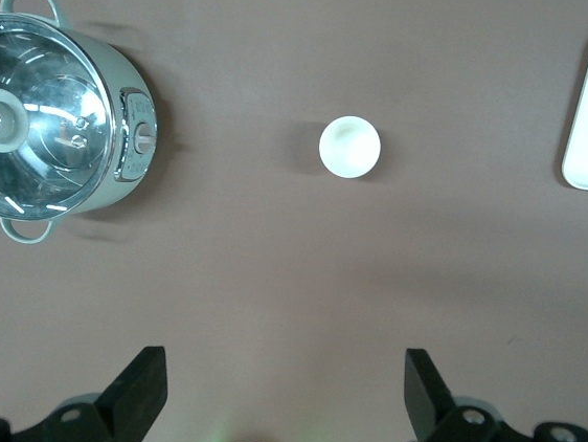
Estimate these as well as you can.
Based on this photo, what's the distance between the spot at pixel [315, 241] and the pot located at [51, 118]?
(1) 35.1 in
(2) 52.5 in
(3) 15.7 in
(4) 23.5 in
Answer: 3
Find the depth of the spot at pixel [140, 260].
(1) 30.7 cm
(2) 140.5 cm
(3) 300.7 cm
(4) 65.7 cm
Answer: 4
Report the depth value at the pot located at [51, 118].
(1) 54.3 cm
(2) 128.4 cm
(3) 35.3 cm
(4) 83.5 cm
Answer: 1
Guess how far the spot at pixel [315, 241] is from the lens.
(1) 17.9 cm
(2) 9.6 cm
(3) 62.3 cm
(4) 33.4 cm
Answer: 3
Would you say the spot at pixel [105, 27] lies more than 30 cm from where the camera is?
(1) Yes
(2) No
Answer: 1
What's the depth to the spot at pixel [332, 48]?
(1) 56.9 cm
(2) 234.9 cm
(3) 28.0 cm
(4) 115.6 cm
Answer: 1
